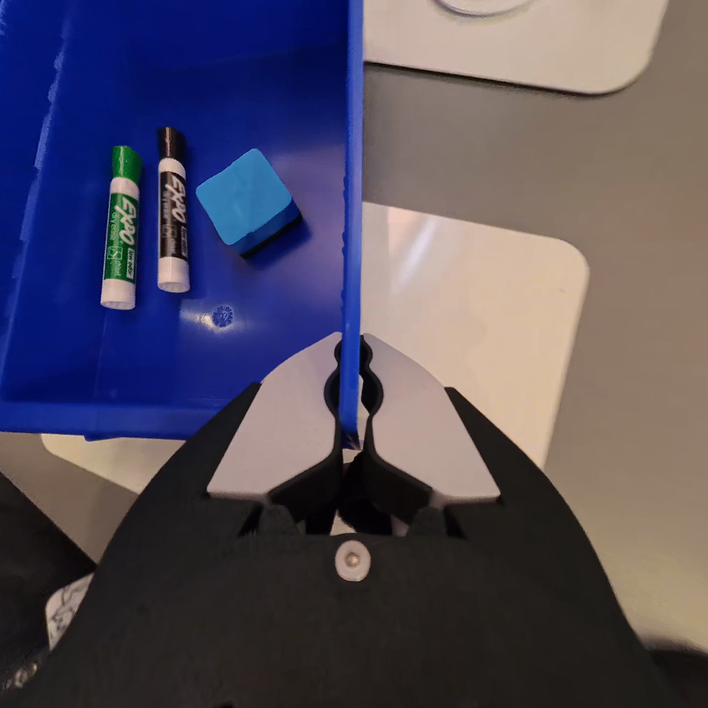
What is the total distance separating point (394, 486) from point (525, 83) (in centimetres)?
26.4

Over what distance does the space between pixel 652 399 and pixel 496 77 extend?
221 mm

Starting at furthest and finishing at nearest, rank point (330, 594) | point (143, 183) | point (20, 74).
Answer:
point (143, 183), point (20, 74), point (330, 594)

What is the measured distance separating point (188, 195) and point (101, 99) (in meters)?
0.086

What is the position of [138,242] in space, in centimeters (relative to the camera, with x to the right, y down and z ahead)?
(-15.6, -8.1, 21.5)

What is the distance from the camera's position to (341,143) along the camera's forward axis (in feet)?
0.671

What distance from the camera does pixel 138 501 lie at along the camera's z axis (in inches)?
2.43

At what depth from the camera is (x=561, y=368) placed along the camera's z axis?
0.550 ft

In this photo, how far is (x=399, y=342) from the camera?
18.4 cm

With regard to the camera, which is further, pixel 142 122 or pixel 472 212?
pixel 142 122

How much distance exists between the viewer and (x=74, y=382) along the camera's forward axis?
190mm

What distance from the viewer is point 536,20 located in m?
0.198

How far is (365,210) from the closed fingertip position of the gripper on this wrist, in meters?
0.106

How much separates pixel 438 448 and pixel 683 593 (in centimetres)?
18.1

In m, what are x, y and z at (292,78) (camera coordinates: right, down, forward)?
(-0.045, -0.202, 0.218)

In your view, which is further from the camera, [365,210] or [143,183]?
[143,183]

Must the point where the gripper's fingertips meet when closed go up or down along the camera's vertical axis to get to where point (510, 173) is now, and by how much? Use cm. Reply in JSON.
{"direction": "up", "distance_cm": 10.7}

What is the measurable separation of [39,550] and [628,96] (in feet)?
1.614

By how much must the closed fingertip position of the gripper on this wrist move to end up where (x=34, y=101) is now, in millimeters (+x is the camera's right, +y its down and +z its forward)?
(-185, -139, 28)

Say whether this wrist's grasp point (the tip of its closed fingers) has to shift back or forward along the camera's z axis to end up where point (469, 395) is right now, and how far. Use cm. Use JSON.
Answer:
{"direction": "forward", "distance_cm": 2.9}

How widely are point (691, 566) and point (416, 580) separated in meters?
0.195

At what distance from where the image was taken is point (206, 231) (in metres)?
0.208

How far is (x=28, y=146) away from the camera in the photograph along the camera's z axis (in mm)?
171

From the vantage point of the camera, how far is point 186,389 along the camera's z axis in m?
0.193

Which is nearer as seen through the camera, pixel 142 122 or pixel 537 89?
pixel 537 89

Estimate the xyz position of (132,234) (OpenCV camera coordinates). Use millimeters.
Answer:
(-151, -82, 203)

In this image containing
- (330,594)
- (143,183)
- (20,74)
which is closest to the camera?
(330,594)
